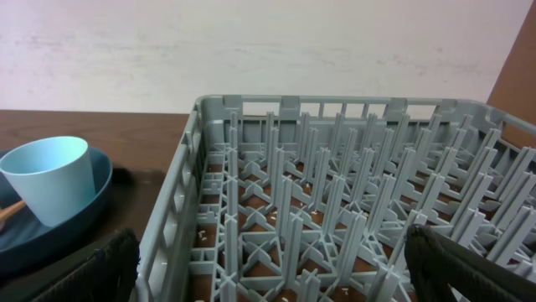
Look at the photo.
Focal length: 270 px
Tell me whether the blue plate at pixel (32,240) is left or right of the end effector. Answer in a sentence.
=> Relative to the gripper, the blue plate at pixel (32,240) is on the left.
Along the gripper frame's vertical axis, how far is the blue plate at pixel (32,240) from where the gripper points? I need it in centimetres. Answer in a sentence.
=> For the arm to point straight at the blue plate at pixel (32,240), its up/down shift in gripper coordinates is 9.9 cm down.
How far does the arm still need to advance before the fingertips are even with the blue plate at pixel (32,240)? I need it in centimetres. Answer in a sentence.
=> Depth-wise, along the approach, the blue plate at pixel (32,240) lies in front of the fingers by 10.8 cm.
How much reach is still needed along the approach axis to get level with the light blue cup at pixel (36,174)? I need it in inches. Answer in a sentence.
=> Along the tool axis, the light blue cup at pixel (36,174) sits beyond the tool tip by 5.9 in.
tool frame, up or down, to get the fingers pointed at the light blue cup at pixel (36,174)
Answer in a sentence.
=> To aim directly at the light blue cup at pixel (36,174), the end effector must shift, in its own frame, down.
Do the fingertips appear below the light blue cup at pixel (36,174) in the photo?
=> Yes.
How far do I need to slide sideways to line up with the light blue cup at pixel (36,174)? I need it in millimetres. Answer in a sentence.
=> The off-center distance of the light blue cup at pixel (36,174) from the gripper centerline is 218 mm to the left.
